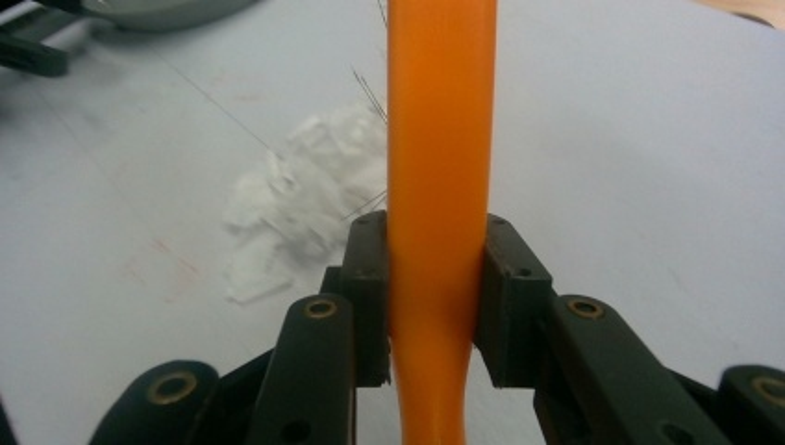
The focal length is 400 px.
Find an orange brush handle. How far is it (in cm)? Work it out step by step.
Position in the image: (443, 30)
Edges: (389, 221), (484, 222)
Span in the image = sqrt((484 - 389)^2 + (222 - 221)^2) = 95 px
Physical span: about 2.0 cm
Depth = focal length * physical span / span in the image = 400 * 2.0 / 95 = 8.4 cm
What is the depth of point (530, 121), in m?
0.26
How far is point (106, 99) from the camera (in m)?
0.32
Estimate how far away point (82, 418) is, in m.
0.20
